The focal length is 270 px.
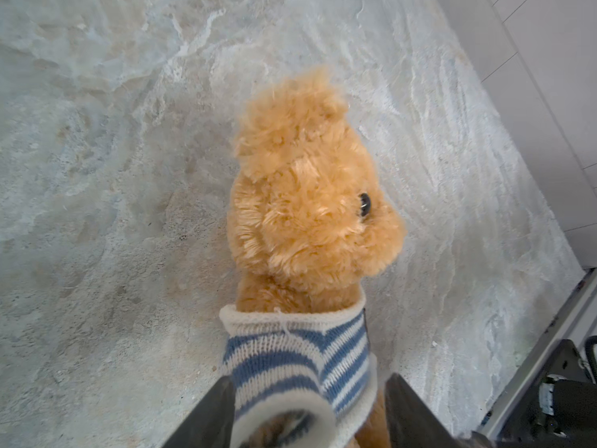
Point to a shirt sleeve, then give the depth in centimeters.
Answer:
(271, 374), 12.1 centimeters

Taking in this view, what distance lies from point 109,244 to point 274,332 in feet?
0.552

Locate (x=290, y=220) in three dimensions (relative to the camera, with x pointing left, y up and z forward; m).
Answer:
(0.004, 0.001, 0.141)

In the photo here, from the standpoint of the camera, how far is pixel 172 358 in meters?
0.214

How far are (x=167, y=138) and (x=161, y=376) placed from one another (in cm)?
19.7

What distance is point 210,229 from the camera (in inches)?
9.96

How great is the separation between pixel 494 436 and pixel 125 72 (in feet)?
1.785

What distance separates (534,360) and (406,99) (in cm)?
39.9

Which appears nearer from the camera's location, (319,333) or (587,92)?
(319,333)

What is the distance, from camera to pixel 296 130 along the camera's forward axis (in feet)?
0.458

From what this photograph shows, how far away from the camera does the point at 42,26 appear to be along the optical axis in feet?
0.833

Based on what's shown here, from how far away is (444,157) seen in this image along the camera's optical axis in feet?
1.341

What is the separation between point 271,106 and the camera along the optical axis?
142 mm

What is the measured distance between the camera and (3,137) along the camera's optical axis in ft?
0.718

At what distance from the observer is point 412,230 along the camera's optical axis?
13.51 inches

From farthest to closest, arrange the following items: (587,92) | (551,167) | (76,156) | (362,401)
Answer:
(551,167) → (587,92) → (76,156) → (362,401)

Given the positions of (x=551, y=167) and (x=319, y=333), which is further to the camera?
(x=551, y=167)

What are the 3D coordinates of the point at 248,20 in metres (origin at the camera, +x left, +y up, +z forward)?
(0.061, 0.234, 0.342)
